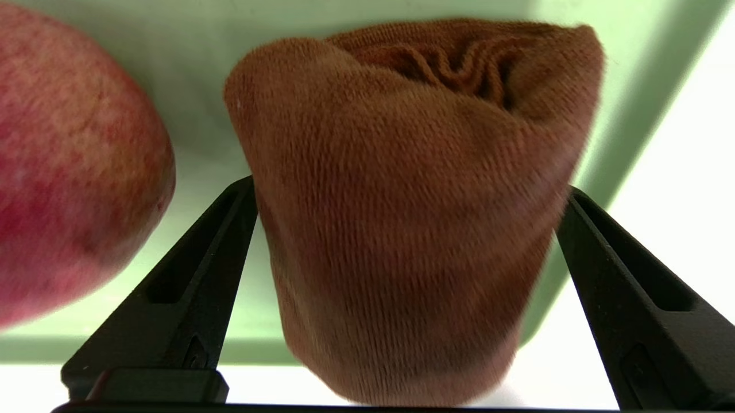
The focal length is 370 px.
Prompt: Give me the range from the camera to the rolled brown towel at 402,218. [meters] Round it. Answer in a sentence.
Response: The rolled brown towel at 402,218 lies at roughly 0.08 m from the camera.

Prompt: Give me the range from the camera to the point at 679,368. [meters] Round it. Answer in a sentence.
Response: The point at 679,368 lies at roughly 0.06 m from the camera.

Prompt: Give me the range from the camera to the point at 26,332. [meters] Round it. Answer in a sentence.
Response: The point at 26,332 lies at roughly 0.18 m from the camera.

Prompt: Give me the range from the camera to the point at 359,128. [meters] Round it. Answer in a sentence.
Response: The point at 359,128 lies at roughly 0.07 m from the camera.

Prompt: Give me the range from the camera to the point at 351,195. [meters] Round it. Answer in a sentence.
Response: The point at 351,195 lies at roughly 0.07 m from the camera.

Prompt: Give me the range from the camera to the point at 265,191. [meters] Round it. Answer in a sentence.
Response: The point at 265,191 lies at roughly 0.09 m from the camera.

